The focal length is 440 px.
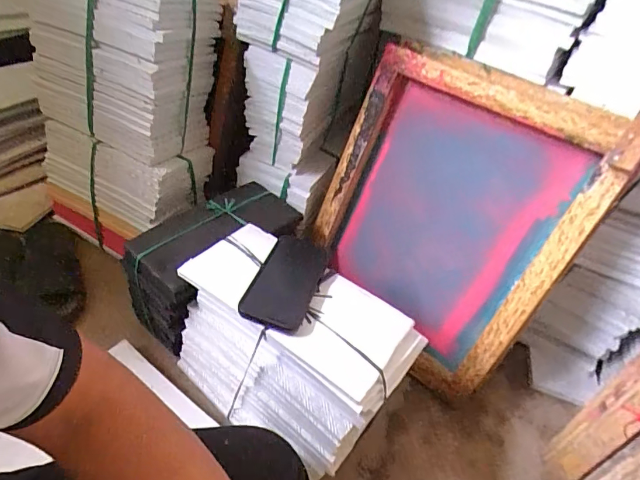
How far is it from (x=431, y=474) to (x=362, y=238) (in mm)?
366

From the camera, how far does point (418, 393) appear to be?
0.708m

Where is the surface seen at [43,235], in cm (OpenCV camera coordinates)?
(-56.9, -0.9, 84.9)

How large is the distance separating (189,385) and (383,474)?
320mm

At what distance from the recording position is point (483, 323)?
2.302ft

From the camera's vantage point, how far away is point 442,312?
2.366 feet

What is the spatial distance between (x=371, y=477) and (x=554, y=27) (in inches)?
26.02

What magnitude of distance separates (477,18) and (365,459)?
0.644m

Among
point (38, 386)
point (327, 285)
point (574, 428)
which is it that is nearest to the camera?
point (38, 386)

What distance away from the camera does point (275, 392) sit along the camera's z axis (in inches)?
22.99

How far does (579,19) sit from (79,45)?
711mm

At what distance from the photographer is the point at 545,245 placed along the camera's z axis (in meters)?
0.647

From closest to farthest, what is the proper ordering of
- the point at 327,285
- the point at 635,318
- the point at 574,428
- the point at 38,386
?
the point at 38,386, the point at 327,285, the point at 574,428, the point at 635,318

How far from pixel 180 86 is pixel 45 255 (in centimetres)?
47.7

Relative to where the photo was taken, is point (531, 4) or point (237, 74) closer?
point (531, 4)

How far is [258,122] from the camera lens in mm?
764

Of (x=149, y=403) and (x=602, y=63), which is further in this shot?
(x=602, y=63)

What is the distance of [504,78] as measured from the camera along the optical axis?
0.647 metres

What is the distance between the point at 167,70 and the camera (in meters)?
0.651

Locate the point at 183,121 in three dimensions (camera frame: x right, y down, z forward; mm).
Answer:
(-234, -201, 728)

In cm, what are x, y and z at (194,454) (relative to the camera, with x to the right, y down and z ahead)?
(-10.6, 18.0, 35.8)

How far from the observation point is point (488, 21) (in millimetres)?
653

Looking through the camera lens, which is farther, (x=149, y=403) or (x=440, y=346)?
(x=440, y=346)
